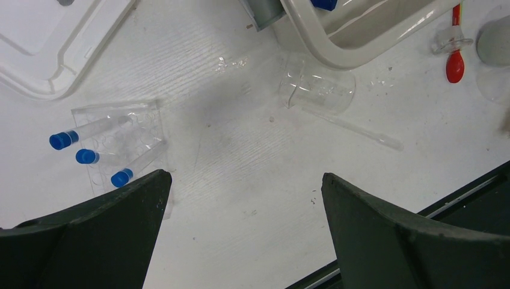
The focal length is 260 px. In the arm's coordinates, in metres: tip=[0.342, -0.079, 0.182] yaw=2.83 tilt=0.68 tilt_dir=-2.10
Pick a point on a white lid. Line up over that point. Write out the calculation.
White lid: at (53, 34)
Where the gripper would land: (226, 129)
Gap right in the image: about -0.174 m
Gap up in the image: about 0.102 m
Image right, in the arm's axes = (cos(yaw), sin(yaw)) = (cos(2.83), sin(2.83)) = (-0.952, 0.307)
Image up, in the arm's axes = (-sin(yaw), cos(yaw)) = (-0.307, -0.952)
Move = gap right * image right + gap up * image up = -0.174 * (-0.952, 0.307) + 0.102 * (-0.307, -0.952) = (0.134, -0.151) m
New position = tip + move = (0.342, -0.079) + (0.134, -0.151) = (0.476, -0.230) m
Distance to move = sqrt(0.134^2 + (-0.151)^2) = 0.202 m
Already lined up (within 0.02 m)? 0.202 >= 0.02, so no
